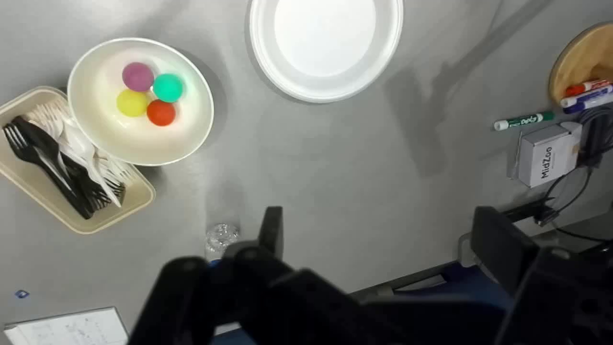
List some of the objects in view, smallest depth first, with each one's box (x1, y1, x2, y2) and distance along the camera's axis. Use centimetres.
colored ball: [122, 62, 154, 92], 46.9 cm
white bowl: [68, 38, 214, 166], 47.3 cm
colored ball: [153, 74, 183, 103], 48.0 cm
colored ball: [116, 89, 148, 117], 48.7 cm
colored ball: [147, 100, 176, 126], 49.7 cm
black plastic fork: [3, 123, 92, 219], 50.3 cm
beige tray: [0, 86, 156, 234], 52.0 cm
white foam plate: [250, 0, 403, 103], 53.7 cm
black plastic fork: [63, 156, 125, 211], 57.2 cm
round wooden board: [549, 23, 613, 104], 61.9 cm
blue marker: [560, 85, 613, 108], 64.0 cm
red marker: [565, 80, 611, 97], 64.3 cm
clear plastic bottle: [205, 223, 239, 265], 64.8 cm
green marker: [494, 111, 555, 131], 66.2 cm
small white box: [519, 122, 582, 187], 68.4 cm

